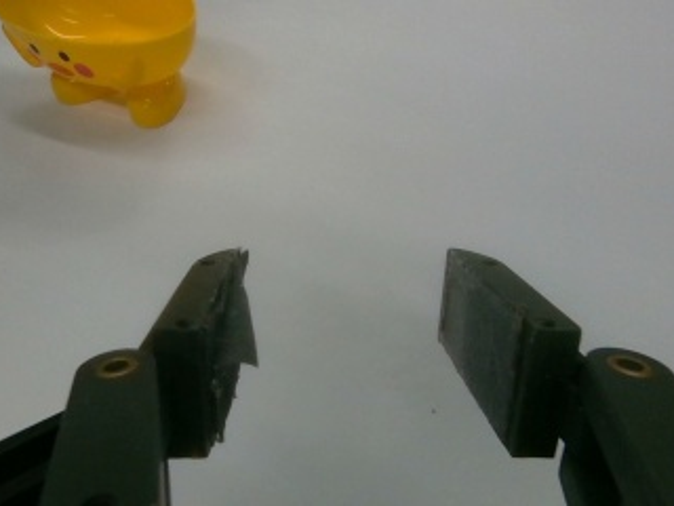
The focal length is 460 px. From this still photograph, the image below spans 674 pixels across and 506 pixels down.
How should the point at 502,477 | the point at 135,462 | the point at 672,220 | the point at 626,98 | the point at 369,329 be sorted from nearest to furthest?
1. the point at 135,462
2. the point at 502,477
3. the point at 369,329
4. the point at 672,220
5. the point at 626,98

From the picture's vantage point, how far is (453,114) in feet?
0.88

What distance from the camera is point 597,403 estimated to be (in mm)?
67

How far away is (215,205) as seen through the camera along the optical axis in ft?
0.76

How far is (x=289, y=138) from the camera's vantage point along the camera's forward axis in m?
0.26

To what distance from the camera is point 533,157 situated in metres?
0.25

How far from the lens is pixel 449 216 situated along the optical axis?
0.742ft

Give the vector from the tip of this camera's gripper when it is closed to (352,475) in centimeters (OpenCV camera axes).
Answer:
(0.6, 7.2, 5.0)

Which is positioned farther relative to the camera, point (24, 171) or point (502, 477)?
point (24, 171)

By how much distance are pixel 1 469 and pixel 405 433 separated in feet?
0.45

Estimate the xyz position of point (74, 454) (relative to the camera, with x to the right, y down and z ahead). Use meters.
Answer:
(-0.030, 0.023, 0.051)

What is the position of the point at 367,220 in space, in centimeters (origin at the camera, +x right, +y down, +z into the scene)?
(1.4, -1.6, 22.5)

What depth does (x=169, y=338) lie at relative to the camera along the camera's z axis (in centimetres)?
7.0

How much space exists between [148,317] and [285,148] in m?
0.12

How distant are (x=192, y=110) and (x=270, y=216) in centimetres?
9.8

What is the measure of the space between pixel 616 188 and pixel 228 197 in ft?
0.63

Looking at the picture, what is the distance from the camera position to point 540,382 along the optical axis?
7.5 centimetres

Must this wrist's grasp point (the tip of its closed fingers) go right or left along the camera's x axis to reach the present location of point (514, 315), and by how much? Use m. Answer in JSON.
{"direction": "right", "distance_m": 0.030}

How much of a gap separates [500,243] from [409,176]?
0.186ft

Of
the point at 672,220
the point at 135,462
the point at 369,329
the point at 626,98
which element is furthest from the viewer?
the point at 626,98

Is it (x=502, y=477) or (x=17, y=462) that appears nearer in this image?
(x=17, y=462)

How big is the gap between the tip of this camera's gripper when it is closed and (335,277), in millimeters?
94

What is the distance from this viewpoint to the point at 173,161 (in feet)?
0.81

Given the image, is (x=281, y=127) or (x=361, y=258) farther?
(x=281, y=127)

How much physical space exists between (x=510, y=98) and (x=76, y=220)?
9.86 inches

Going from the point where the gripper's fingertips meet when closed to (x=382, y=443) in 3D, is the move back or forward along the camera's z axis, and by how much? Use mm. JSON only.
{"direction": "forward", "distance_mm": 56}

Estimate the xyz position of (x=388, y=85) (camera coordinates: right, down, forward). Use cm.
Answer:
(3.1, -10.2, 28.2)
